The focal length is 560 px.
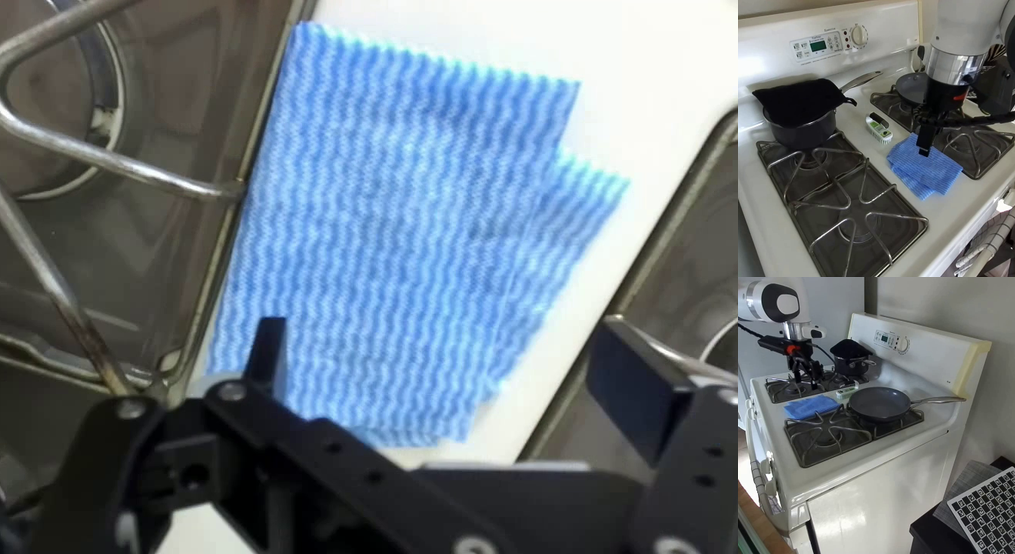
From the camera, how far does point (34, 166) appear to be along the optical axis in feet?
0.739

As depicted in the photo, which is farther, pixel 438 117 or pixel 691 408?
pixel 438 117

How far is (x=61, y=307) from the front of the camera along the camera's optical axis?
0.209 metres

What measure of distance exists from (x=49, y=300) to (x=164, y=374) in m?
0.067

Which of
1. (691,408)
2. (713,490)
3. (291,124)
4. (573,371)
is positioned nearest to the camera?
(713,490)

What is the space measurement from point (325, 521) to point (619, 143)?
0.210 m

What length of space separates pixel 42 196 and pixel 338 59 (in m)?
0.144

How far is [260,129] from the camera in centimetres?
22.9

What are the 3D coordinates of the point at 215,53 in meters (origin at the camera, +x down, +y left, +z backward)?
(-0.091, 0.062, -0.226)

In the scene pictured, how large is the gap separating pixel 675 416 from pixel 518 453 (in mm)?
174

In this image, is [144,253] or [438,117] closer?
[438,117]

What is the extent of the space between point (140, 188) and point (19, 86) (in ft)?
0.197

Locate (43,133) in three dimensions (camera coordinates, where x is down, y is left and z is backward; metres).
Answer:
(-0.050, 0.113, -0.189)

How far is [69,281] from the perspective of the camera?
0.262 metres

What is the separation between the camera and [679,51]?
231 mm

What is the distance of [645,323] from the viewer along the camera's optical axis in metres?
0.283

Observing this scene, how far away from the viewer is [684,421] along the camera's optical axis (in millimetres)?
104

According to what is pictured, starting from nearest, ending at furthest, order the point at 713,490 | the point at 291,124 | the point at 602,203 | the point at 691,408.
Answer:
the point at 713,490
the point at 691,408
the point at 291,124
the point at 602,203

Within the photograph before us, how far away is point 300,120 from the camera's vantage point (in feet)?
0.705

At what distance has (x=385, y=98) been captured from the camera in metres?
0.218

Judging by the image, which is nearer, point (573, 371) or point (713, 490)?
point (713, 490)

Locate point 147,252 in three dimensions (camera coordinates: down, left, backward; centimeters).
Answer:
(-1.1, 10.4, -25.7)

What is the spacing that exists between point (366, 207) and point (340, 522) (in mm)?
164
